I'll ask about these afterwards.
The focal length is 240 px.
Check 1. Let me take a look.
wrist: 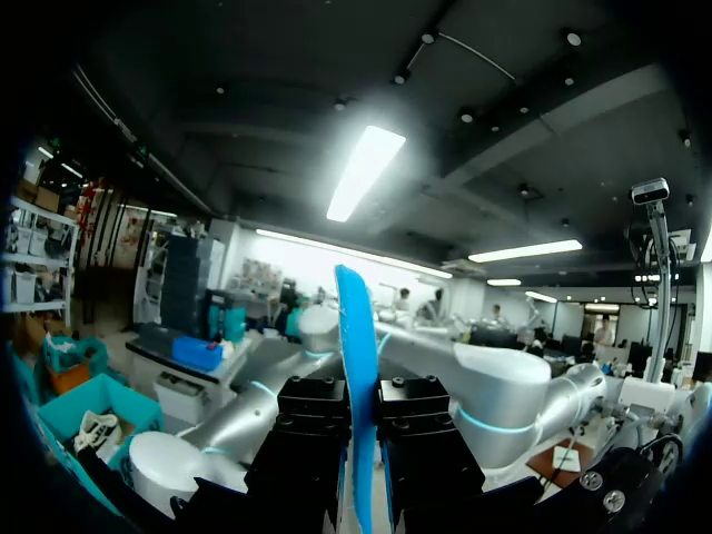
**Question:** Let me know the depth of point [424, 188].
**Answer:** about 2.84m

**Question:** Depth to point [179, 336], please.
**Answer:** about 1.26m

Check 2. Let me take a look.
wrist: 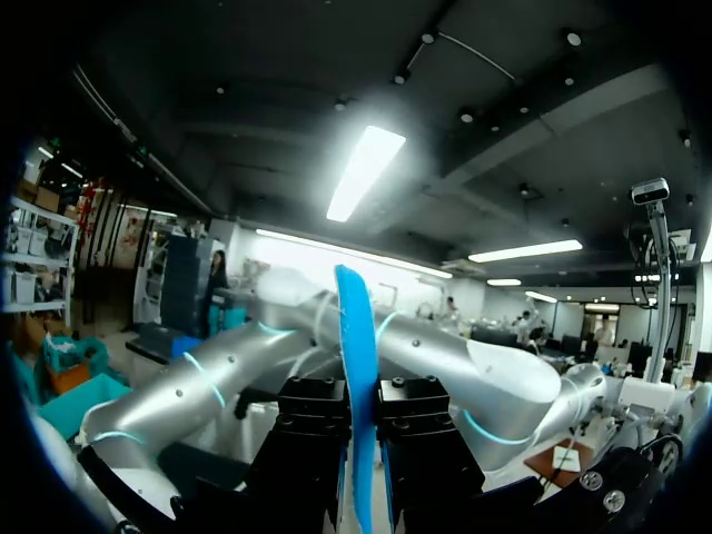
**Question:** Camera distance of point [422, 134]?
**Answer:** about 2.22m

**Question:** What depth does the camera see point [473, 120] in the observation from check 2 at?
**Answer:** about 1.77m

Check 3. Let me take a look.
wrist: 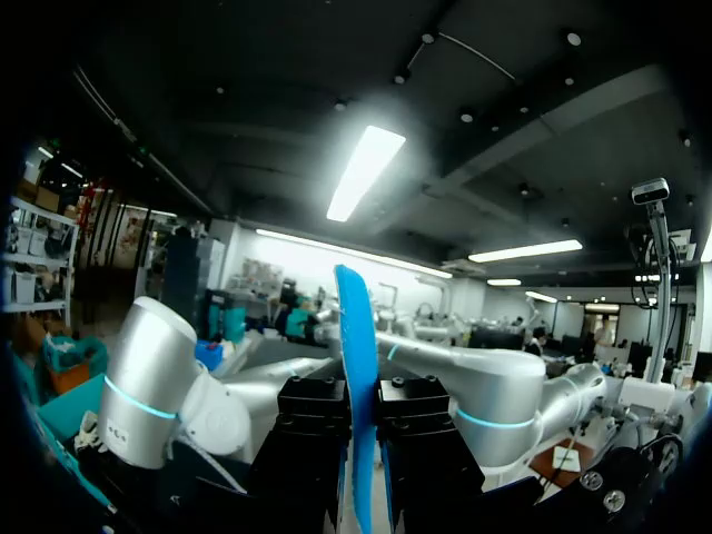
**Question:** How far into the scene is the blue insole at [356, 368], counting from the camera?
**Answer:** about 0.09m

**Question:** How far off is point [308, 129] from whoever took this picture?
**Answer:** about 2.41m

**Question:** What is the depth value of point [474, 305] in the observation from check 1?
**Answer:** about 5.88m

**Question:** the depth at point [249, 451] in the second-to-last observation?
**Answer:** about 1.17m

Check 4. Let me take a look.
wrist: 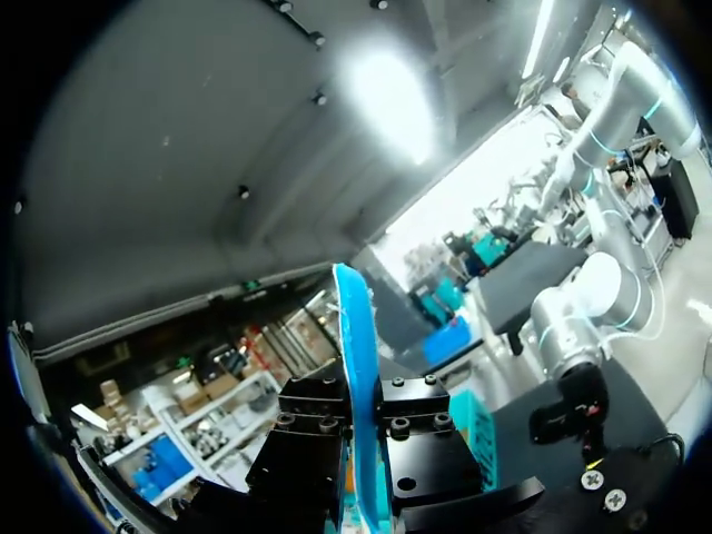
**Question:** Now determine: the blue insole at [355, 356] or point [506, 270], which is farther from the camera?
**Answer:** point [506, 270]

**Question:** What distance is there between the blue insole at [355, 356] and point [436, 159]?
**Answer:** about 5.82m

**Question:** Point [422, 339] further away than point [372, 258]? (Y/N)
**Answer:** N

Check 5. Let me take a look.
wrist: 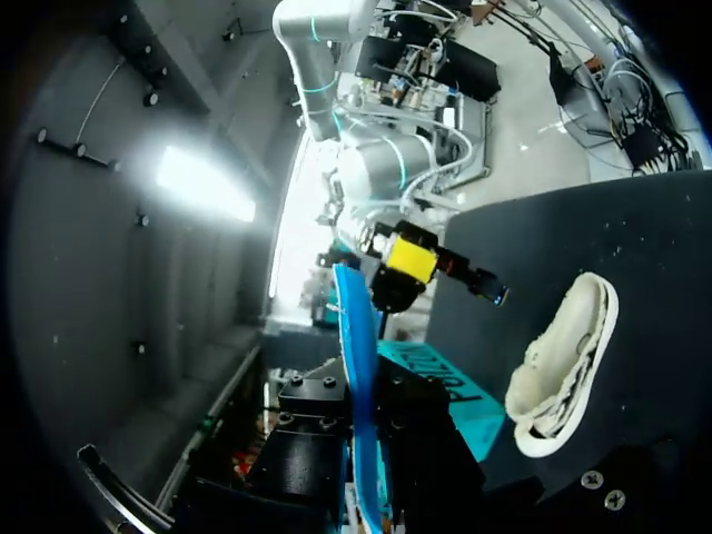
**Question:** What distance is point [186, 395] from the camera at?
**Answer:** about 2.36m

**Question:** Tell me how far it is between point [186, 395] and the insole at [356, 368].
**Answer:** about 3.84m

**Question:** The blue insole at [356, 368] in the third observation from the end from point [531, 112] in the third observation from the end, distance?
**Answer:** about 2.03m

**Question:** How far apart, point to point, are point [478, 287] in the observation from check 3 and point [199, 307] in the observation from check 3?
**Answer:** about 6.22m

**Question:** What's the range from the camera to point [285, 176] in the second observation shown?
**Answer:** about 3.78m

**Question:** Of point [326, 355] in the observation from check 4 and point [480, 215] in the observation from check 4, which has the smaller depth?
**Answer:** point [480, 215] in the observation from check 4

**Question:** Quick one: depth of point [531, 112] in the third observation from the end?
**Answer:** about 1.10m

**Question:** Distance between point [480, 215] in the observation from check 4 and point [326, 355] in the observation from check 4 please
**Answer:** about 3.38m

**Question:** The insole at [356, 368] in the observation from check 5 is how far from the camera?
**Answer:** about 0.09m

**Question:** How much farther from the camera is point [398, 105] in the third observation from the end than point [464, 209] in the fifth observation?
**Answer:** 0.51m

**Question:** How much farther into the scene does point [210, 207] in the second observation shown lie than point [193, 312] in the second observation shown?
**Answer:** about 3.06m

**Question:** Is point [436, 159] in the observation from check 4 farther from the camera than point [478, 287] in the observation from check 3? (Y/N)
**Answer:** N

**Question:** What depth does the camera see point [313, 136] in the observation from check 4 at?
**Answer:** about 2.46m

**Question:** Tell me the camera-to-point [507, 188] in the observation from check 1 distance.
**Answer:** about 2.73m

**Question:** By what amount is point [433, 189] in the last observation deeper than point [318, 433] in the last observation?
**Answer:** about 2.52m

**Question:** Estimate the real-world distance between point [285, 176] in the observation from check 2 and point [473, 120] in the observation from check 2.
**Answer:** about 3.19m

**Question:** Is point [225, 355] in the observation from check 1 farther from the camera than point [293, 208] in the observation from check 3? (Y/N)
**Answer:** N

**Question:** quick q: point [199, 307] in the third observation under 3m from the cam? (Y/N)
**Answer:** Y

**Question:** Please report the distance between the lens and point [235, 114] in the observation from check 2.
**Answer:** about 2.07m

